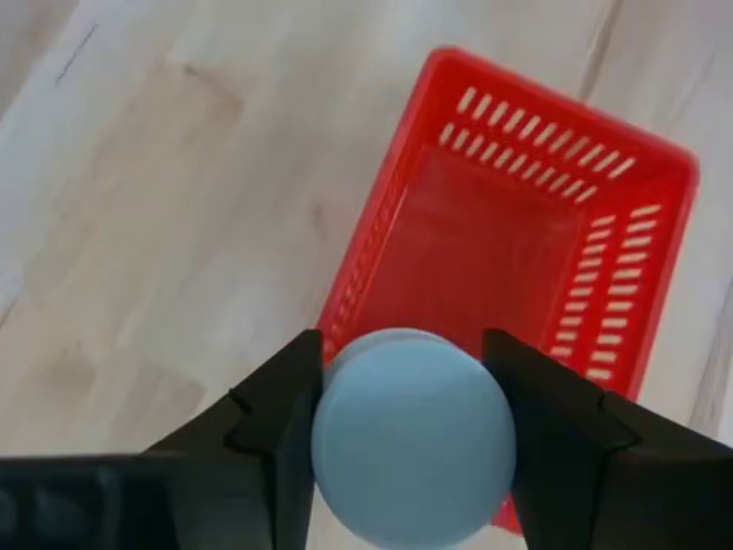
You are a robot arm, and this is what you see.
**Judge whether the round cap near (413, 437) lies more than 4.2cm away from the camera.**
Yep.

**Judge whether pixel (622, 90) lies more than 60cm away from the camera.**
Nope.

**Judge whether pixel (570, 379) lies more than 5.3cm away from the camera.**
Yep.

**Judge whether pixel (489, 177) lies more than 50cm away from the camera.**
Nope.

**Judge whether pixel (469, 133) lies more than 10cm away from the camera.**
Yep.

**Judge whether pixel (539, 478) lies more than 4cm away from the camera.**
Yep.

